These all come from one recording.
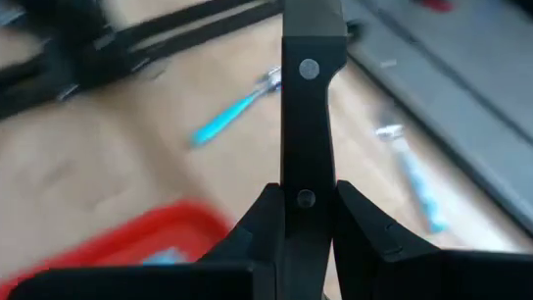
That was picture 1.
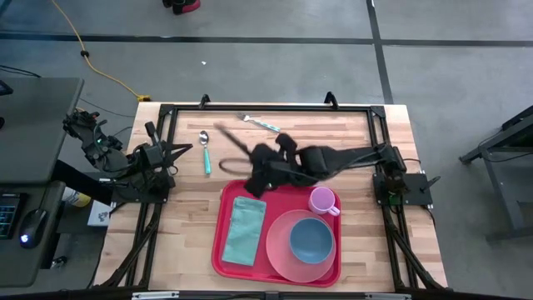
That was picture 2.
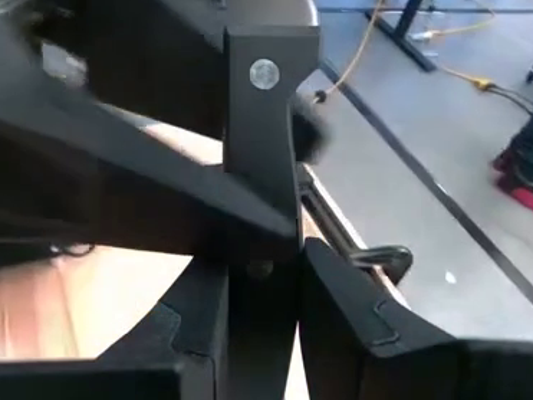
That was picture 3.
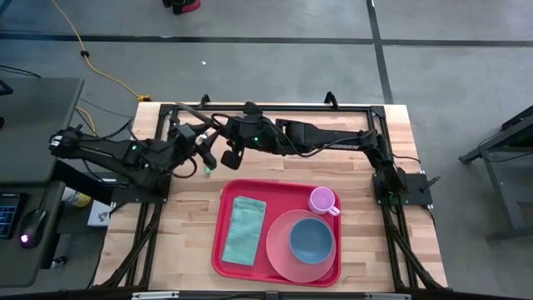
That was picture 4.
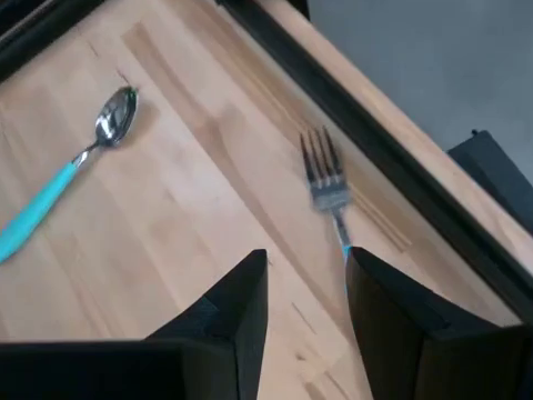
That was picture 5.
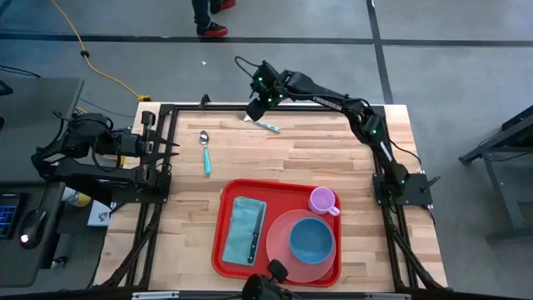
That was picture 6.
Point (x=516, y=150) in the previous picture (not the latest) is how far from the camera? 1075 mm.
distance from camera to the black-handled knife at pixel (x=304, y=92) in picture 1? 97 mm.
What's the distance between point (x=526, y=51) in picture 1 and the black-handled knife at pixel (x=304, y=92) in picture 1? 2616 mm.
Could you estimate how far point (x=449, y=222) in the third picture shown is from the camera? 2030 mm.
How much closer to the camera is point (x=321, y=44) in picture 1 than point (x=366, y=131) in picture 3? 2277 mm.
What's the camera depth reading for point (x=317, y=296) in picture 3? 79 mm.
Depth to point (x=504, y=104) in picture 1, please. 1745 mm.
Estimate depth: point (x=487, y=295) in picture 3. 1798 mm.
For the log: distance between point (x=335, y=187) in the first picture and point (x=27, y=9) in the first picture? 435 mm.
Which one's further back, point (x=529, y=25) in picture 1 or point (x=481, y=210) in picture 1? Point (x=529, y=25) in picture 1.
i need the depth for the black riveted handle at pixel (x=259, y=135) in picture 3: 93 mm.
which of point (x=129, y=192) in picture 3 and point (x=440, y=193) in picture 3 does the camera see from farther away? Point (x=440, y=193) in picture 3.
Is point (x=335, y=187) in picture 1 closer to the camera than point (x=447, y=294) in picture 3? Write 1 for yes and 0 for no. 1
